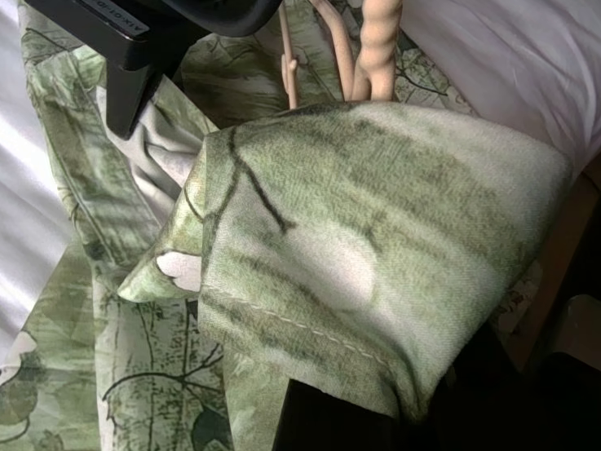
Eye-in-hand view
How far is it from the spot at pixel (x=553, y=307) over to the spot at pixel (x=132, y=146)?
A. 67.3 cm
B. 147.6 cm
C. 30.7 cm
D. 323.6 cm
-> C.
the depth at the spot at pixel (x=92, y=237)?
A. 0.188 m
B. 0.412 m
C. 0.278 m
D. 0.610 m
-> C.
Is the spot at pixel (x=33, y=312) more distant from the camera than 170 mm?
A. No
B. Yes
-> B.
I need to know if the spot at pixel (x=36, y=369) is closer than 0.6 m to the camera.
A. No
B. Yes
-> B.
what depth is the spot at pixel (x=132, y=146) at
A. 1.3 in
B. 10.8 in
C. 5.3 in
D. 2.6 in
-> B.
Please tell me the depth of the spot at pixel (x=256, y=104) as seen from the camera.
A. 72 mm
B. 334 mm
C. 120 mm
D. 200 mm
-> B.
